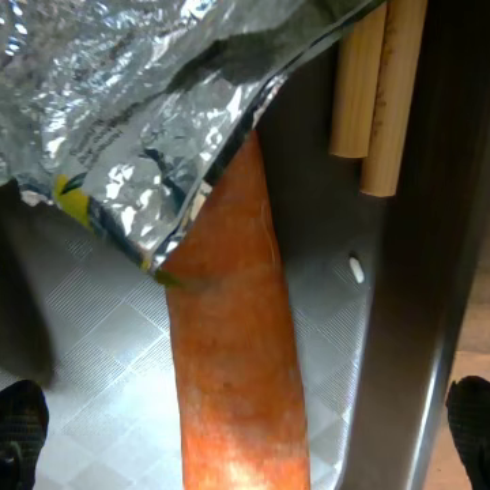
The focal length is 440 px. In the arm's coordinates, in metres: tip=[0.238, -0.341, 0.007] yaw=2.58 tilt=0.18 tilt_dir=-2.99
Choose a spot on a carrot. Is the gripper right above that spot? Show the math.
Carrot: at (234, 345)
Going straight down, the gripper lands at: (244, 402)
Offset right in the image: about -0.003 m
Offset up in the image: about 0.021 m
Image right, in the arm's axes = (cos(yaw), sin(yaw)) = (cos(2.58), sin(2.58)) = (-0.846, 0.533)
Image up, in the arm's axes = (-sin(yaw), cos(yaw)) = (-0.533, -0.846)
Move = offset right * image right + offset up * image up = -0.003 * (-0.846, 0.533) + 0.021 * (-0.533, -0.846) = (-0.009, -0.019) m
New position = tip + move = (0.238, -0.341) + (-0.009, -0.019) = (0.229, -0.360) m
Distance to move = sqrt((-0.009)^2 + (-0.019)^2) = 0.021 m
Lined up (within 0.02 m)? 0.021 >= 0.02, so no
